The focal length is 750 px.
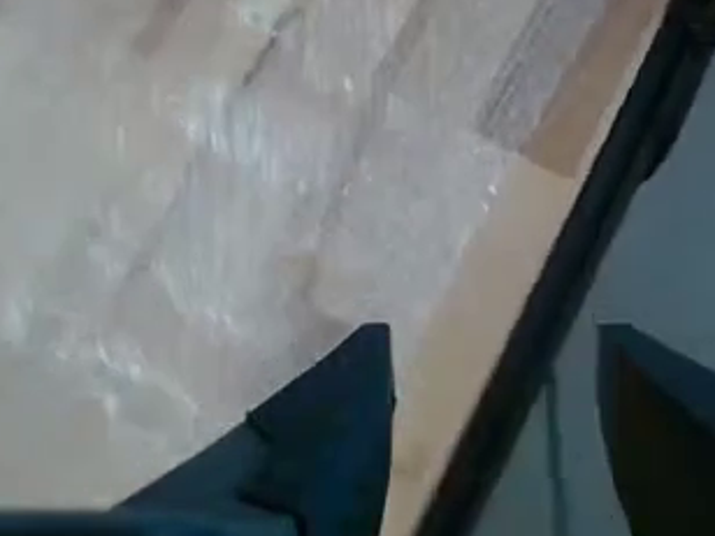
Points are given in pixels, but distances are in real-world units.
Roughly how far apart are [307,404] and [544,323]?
229 mm

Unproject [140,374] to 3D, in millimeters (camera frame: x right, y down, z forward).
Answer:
(-78, 39, 285)

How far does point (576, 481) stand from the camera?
3.462ft

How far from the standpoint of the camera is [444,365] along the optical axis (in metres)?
0.29

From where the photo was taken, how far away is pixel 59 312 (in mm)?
286

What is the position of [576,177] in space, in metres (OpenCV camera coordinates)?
(0.090, -0.037, 0.298)

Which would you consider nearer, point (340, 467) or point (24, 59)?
point (340, 467)

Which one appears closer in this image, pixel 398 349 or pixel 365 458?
pixel 365 458

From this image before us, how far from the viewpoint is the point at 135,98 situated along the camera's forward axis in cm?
29.4

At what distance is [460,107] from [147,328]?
14.7 cm

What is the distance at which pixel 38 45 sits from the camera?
0.29 metres

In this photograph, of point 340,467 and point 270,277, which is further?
point 270,277

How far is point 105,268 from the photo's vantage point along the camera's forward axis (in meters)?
0.29

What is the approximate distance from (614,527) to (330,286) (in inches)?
36.42

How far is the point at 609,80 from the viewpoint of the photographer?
303 mm

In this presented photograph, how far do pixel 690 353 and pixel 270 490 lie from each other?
1.14m

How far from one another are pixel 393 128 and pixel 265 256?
7.1 centimetres

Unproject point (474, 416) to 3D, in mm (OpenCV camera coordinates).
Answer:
(46, 57, 290)

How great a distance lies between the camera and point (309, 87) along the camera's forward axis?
0.30 metres

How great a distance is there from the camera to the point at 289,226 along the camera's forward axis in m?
0.29

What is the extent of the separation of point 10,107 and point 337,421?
0.26 metres
